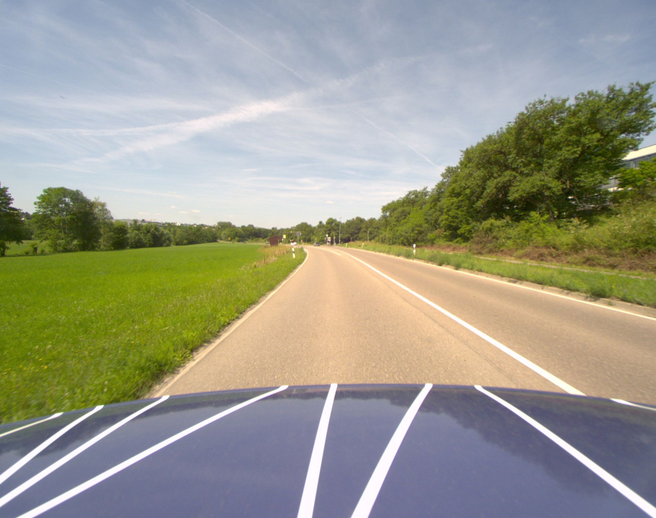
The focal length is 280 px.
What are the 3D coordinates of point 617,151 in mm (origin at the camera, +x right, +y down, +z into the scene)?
(20589, -7643, 19007)

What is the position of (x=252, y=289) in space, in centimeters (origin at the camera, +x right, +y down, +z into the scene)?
(-260, 105, 985)

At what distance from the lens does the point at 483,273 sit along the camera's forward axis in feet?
37.9

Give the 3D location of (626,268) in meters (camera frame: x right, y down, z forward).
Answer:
(11.27, 0.35, 10.32)

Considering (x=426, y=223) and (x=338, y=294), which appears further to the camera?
(x=426, y=223)

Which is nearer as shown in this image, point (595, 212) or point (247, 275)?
point (247, 275)

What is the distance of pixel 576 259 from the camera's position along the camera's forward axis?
12.7 metres

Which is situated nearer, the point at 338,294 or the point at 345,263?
the point at 338,294

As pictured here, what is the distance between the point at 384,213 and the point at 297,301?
67831 millimetres

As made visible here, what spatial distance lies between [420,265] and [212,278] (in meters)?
12.5

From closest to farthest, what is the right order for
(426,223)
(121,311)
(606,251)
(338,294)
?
(121,311)
(338,294)
(606,251)
(426,223)

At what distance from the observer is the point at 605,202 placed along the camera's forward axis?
23065 millimetres

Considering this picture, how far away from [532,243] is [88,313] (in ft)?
67.3

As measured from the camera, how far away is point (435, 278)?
38.7 ft

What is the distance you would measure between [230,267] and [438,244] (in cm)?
2564

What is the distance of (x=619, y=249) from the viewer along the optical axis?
11214 mm

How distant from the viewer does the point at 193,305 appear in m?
7.27

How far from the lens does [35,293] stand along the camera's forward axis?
12038 mm

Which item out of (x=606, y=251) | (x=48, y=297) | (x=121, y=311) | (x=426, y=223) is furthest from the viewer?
(x=426, y=223)

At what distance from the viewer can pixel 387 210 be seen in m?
69.4

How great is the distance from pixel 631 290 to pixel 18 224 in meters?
102

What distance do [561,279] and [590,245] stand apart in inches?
236

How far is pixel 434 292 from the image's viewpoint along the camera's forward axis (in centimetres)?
880
